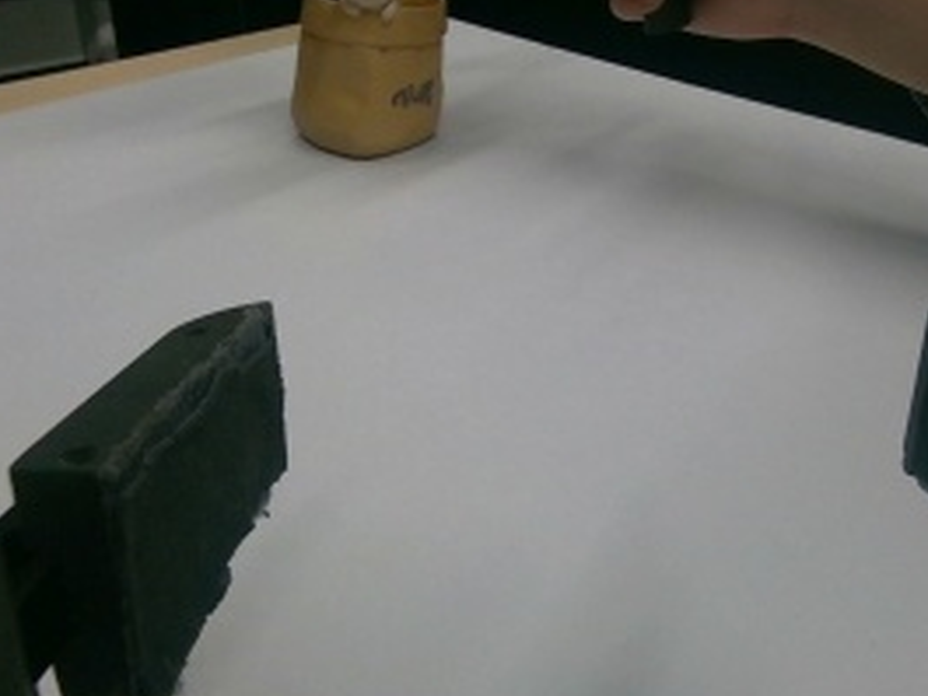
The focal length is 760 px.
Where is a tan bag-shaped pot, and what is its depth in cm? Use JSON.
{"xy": [365, 92], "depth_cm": 38.8}
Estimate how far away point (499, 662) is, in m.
0.181
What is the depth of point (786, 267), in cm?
36.7
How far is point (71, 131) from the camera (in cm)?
39.1
